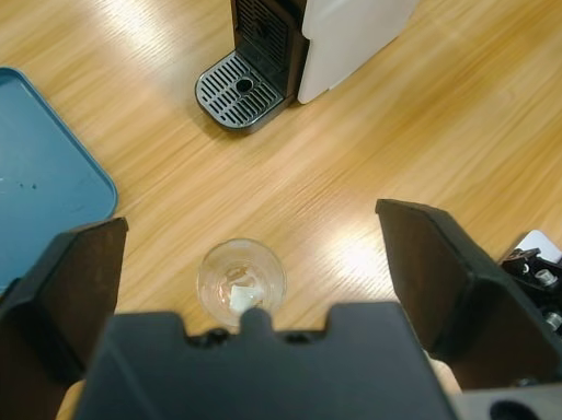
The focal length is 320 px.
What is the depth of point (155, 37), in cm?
40.1
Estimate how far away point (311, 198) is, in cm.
36.0
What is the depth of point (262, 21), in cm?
29.4
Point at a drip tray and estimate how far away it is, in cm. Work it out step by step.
Location: (233, 92)
Edge pixels: (210, 69), (260, 119)
Apparent span = √((260 − 210)² + (119 − 69)²) = 71 px
Actual span ≈ 8.0 cm
Depth = focal length × actual span / apparent span = 320 × 8.0 / 71 = 36.1 cm
